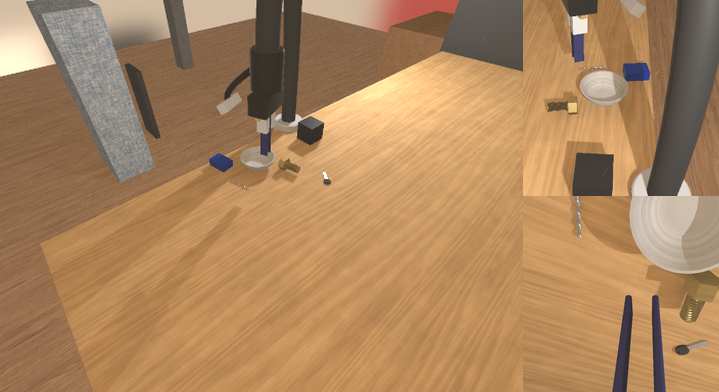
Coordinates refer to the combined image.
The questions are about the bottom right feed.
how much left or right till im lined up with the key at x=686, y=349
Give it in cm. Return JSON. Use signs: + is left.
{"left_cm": -5.8}
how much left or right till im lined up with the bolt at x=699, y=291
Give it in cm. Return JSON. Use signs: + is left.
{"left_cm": -5.1}
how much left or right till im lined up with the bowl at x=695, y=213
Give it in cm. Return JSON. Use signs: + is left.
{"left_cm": -4.4}
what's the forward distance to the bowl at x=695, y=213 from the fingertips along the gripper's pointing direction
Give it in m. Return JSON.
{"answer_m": 0.074}
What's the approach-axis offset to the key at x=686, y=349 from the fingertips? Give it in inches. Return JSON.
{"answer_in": 2.8}
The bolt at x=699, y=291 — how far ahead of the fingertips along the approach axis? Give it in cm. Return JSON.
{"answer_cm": 4.6}
